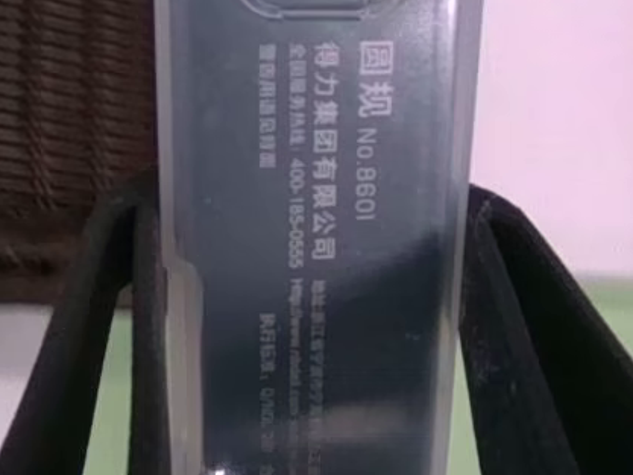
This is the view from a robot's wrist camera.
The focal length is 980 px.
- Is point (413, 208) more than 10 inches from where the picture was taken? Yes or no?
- No.
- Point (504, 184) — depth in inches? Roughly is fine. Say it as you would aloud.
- Fifteen inches.
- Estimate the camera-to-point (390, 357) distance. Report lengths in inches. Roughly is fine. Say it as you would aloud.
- Six inches.
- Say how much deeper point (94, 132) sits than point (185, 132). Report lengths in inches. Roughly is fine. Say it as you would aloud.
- Eight inches.
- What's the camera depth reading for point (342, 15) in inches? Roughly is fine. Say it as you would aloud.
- Five inches.
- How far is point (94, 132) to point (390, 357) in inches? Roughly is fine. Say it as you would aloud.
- Nine inches.
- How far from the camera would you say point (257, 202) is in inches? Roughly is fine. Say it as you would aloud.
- Five inches.
